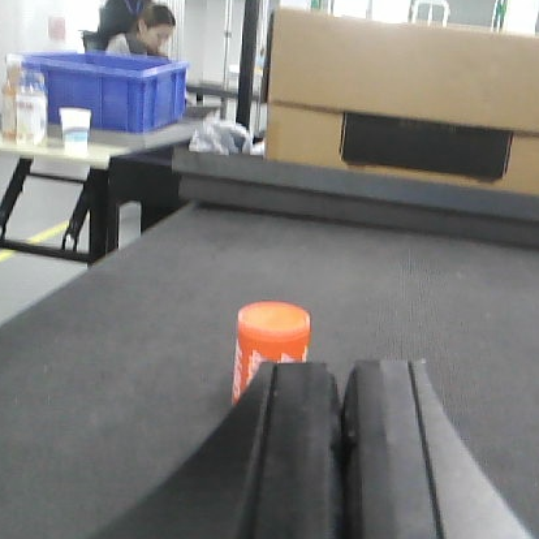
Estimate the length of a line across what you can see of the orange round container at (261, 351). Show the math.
Physical size ≈ 4.2 cm
Edges: (236, 350), (305, 355)
Size in the image = √((305 - 236)² + (355 - 350)²) = 69 px
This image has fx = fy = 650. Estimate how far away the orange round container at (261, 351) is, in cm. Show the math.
Distance from the camera = focal length × physical size / size in the image = 650 × 4.2 / 69 = 39.6 cm
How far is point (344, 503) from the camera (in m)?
0.081
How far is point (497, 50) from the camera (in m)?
0.894
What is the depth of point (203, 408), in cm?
44.7
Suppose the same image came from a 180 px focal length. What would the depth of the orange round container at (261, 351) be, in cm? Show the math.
Distance from the camera = focal length × physical size / size in the image = 180 × 4.2 / 69 = 11.0 cm
